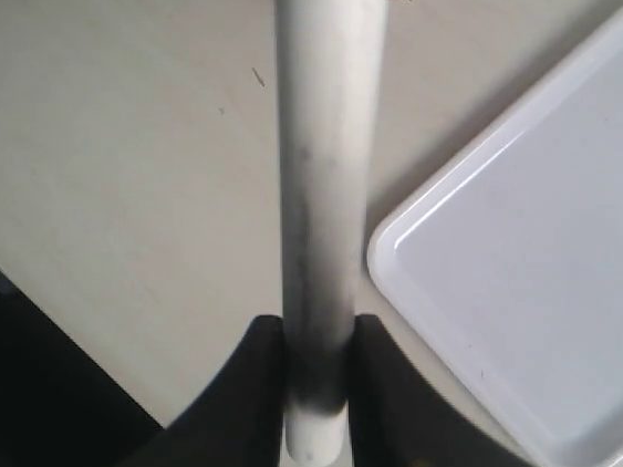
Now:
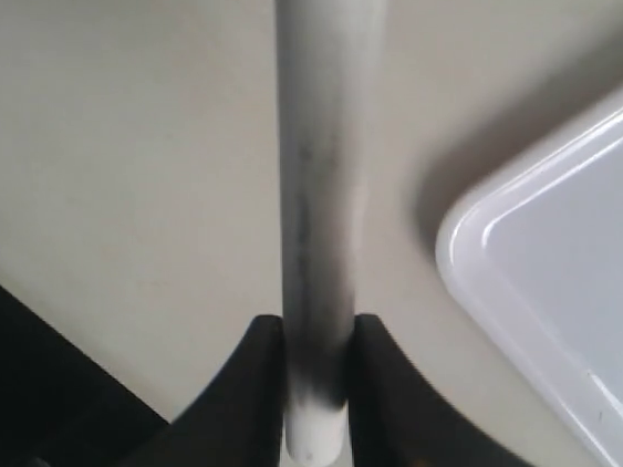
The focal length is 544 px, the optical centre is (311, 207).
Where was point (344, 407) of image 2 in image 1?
moved
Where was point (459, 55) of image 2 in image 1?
[372, 145]
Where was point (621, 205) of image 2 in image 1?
[465, 223]
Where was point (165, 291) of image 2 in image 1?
[187, 313]
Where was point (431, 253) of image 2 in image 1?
[365, 262]
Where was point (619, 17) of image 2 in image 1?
[444, 124]
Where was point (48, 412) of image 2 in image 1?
[71, 440]
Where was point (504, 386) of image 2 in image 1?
[420, 361]
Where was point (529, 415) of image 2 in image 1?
[439, 384]
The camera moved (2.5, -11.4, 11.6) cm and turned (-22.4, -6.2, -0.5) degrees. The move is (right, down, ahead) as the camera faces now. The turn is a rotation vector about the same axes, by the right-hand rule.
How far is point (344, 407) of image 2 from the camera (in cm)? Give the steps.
In image 1: it moved, so can't triangulate
Depth ≈ 12.0 cm
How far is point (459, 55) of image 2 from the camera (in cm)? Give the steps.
In image 1: (372, 145)
Lens distortion: small
With the camera's turn undone = (372, 145) rotated by (22.4, 6.2, 0.5) degrees = (448, -96)
Parallax in y = -96 - 55 = -151 px
Pixels from centre = -96 - 207 = -303 px
Depth = (focal length * move down - pixels from centre * move ahead) / parallax = (544 * (-11.4) - (-303) * 11.6) / (-151) = (-6201.6 - (-3514.8)) / (-151) = -2686.8 / (-151) = 17.8 cm
